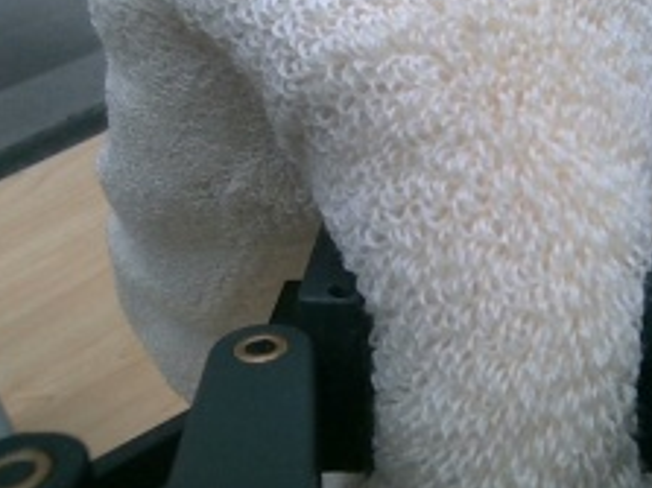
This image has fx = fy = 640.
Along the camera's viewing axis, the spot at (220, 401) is 6.4 centimetres out.
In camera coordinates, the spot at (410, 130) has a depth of 6.8 centimetres.
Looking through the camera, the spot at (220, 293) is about 13.2 centimetres away.
